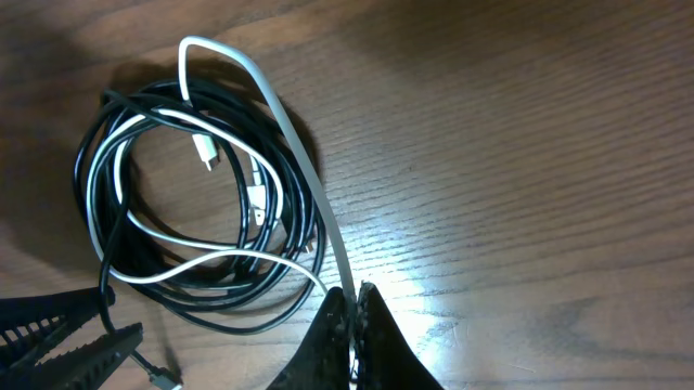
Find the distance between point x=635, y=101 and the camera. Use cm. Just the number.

17.1

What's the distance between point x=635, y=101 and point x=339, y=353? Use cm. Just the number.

19.5

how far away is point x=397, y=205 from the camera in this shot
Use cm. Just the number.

20.3

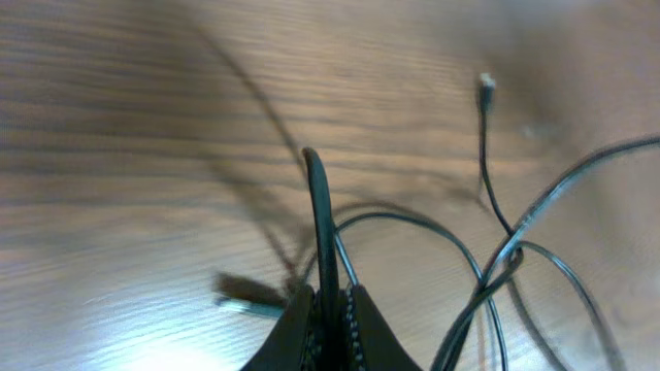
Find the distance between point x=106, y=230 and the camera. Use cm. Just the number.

16.1

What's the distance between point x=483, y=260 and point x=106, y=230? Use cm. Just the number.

28.1

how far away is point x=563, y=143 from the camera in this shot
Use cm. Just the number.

37.9

